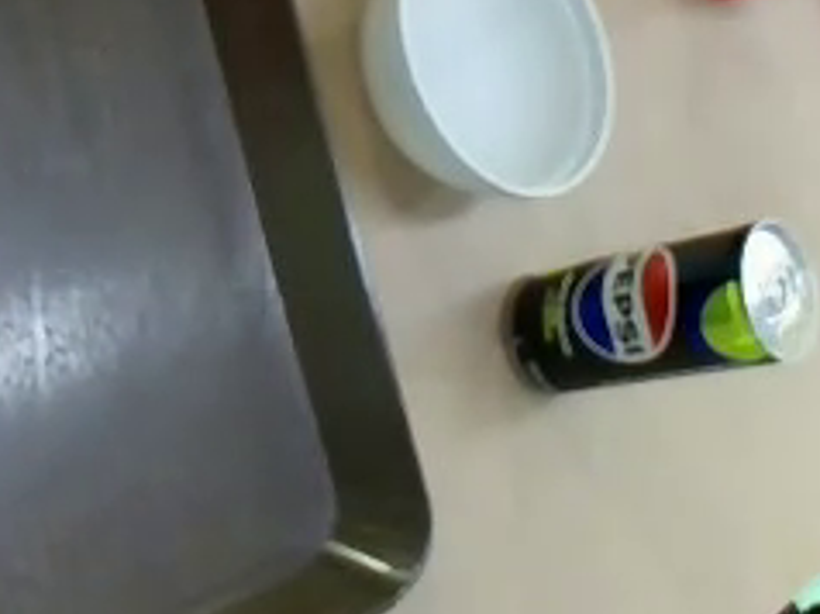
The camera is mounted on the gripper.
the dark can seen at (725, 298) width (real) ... 4.6 cm
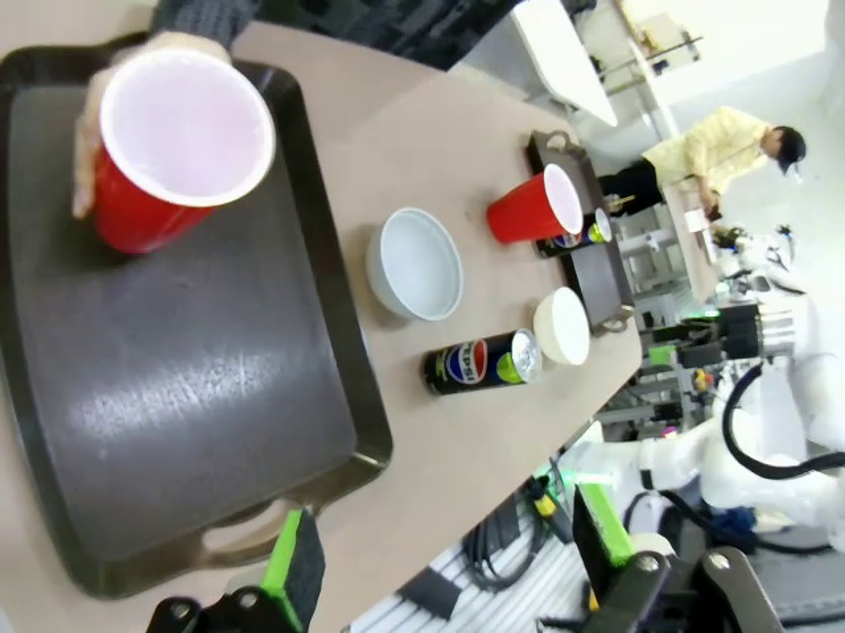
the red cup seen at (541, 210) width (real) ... 8.0 cm
